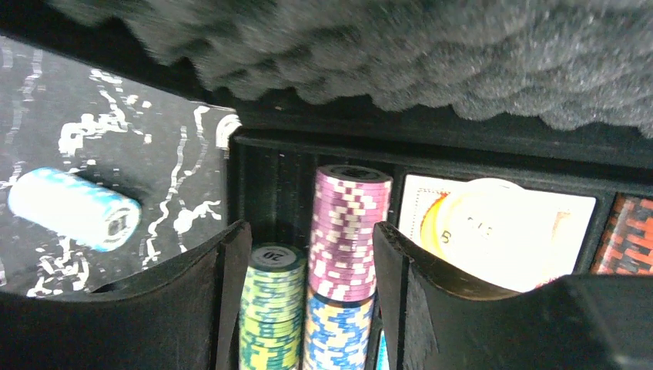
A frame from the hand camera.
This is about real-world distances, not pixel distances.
Input: how far the spot at (9, 138) from the spot at (144, 293)
Output: 11.6 in
Input: Could you tell me how far apart the spot at (128, 71) and the spot at (64, 240) really are?
Output: 9.6 in
Input: If I'm looking through this camera, how far away is the spot at (234, 136)?
Output: 7.1 in
Input: distance the spot at (249, 178) and the spot at (471, 44)
Output: 5.9 in
Input: Depth comparison between the spot at (128, 71) and the spot at (144, 293): which is farther?
Output: the spot at (128, 71)
Input: From the camera, how far is the spot at (64, 240)?
Output: 11.0 in
Input: Please verify whether the lens is less than 7 in from the spot at (9, 138). Yes or no?
Output: no
